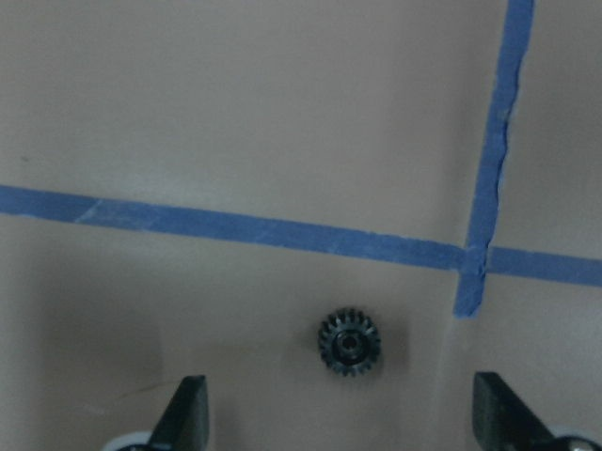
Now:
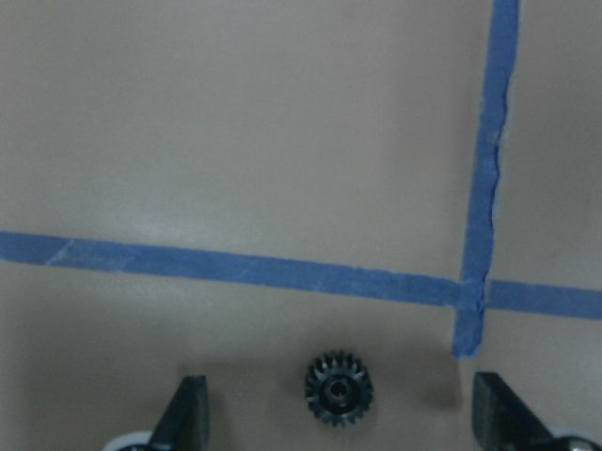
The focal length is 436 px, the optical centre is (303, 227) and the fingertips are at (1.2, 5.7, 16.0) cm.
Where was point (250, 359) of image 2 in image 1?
[268, 314]
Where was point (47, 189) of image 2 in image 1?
[77, 150]
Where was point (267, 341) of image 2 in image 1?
[284, 298]
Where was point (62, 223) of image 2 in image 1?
[92, 183]
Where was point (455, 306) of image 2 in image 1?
[459, 270]
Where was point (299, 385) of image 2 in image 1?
[313, 338]
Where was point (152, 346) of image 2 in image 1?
[175, 301]
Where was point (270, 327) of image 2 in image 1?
[287, 285]
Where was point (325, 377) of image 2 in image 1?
[338, 331]
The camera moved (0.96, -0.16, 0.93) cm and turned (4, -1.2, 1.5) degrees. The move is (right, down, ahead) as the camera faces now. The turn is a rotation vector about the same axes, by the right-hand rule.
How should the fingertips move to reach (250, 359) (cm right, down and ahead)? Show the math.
Match in image 1: (268, 314)
Lens distortion: small
With the camera's turn undone = (268, 314) rotated by (-4, 1.2, -1.5) degrees = (279, 347)
Disparity in x = 279 - 250 = 29 px
Pixels from centre = 279 - 303 = -24 px
Depth = (focal length * move right - pixels from centre * move ahead) / disparity = (436 * 0.96 - (-24) * 0.93) / 29 = (418.56 - (-22.32)) / 29 = 440.88 / 29 = 15.2 cm
Right of the camera = (x - centre x) * depth / focal length = (250 - 303) * 15.2 / 436 = -1.8 cm
Down from the camera = (y - centre y) * depth / focal length = (359 - 227) * 15.2 / 436 = 4.6 cm
From the fingertips = (right, down, depth) - fingertips = (-1.8, 4.6, 15.2) - (1.2, 5.7, 16.0) = (-3.0, -1.1, -0.8) cm
If I closed now, would that point be between the fingertips? maybe
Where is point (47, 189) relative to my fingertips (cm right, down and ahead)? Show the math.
Match in image 1: (77, 150)
Lens distortion: small
With the camera's turn undone = (77, 150) rotated by (-4, 1.2, -1.5) degrees = (89, 187)
Disparity in x = 89 - 47 = 42 px
Pixels from centre = 89 - 303 = -214 px
Depth = (focal length * move right - pixels from centre * move ahead) / disparity = (436 * 0.96 - (-214) * 0.93) / 42 = (418.56 - (-199.02)) / 42 = 617.58 / 42 = 14.7 cm
Right of the camera = (x - centre x) * depth / focal length = (47 - 303) * 14.7 / 436 = -8.6 cm
Down from the camera = (y - centre y) * depth / focal length = (189 - 227) * 14.7 / 436 = -1.3 cm
From the fingertips = (right, down, depth) - fingertips = (-8.6, -1.3, 14.7) - (1.2, 5.7, 16.0) = (-9.8, -7.0, -1.3) cm
If I closed now, would that point be between the fingertips? no
